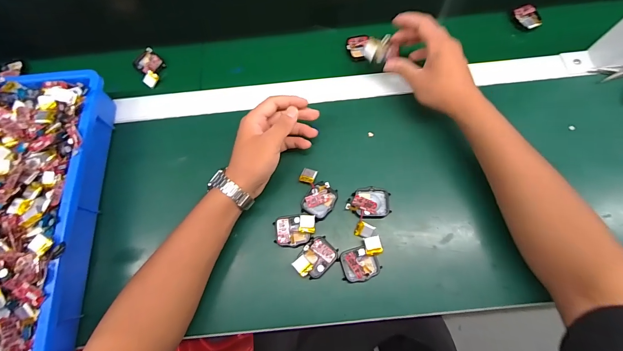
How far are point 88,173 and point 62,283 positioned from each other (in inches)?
5.09

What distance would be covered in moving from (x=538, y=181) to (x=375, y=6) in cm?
107.6

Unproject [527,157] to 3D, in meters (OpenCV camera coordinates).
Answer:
(0.238, -0.019, 0.325)

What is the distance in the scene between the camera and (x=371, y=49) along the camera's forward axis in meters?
0.401

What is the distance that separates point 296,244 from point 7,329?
30.8 centimetres

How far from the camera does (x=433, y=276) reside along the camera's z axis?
35.6 centimetres

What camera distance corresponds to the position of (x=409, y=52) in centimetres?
42.4

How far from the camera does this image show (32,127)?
37.6cm

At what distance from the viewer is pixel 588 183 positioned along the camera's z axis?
1.275 feet

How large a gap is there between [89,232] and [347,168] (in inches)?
13.33

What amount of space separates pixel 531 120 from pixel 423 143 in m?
0.166

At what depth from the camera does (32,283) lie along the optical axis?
304 mm

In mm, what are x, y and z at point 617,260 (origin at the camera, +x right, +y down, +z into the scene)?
(285, 79, 276)

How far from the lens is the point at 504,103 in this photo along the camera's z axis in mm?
435

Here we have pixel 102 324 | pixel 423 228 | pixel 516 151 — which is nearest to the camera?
pixel 102 324

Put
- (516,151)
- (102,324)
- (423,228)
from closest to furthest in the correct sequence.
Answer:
1. (102,324)
2. (516,151)
3. (423,228)

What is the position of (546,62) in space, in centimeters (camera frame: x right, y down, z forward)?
(35.9, -17.3, 45.4)

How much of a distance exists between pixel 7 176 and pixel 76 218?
0.323 feet

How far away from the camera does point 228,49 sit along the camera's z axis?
507mm

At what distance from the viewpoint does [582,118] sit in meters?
0.407

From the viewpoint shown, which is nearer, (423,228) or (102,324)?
(102,324)

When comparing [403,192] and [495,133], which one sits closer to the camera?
[495,133]

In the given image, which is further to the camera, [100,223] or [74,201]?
[100,223]
